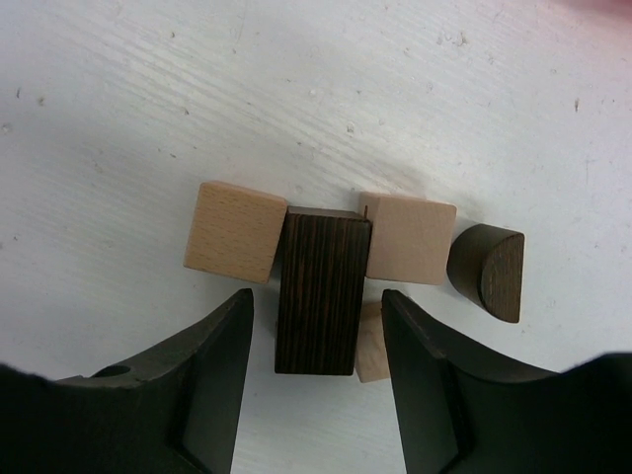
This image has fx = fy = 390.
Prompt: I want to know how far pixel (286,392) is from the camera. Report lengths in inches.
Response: 6.7 in.

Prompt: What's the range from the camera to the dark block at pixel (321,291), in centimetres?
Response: 13.7 cm.

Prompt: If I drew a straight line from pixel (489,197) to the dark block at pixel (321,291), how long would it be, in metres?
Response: 0.085 m.

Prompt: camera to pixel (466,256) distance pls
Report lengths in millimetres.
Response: 154 mm.

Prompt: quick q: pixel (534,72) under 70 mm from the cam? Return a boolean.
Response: False

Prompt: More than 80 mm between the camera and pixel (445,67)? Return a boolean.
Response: True

